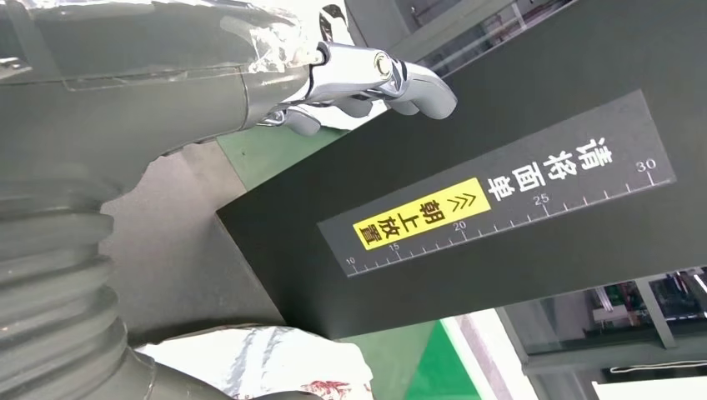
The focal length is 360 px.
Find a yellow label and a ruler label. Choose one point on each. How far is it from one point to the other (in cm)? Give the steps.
Yellow label: pixel (455, 203), depth ≈ 19.4 cm
Ruler label: pixel (593, 160), depth ≈ 16.0 cm
Offset across the image ≈ 5.6 cm
Depth offset = 19.4 − 16.0 = 3.4 cm
Total distance = √(offset across the image² + depth offset²) = √(5.6² + 3.4²) = 6.6 cm
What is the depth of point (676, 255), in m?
0.158
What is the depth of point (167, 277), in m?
0.230
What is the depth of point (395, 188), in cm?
20.7
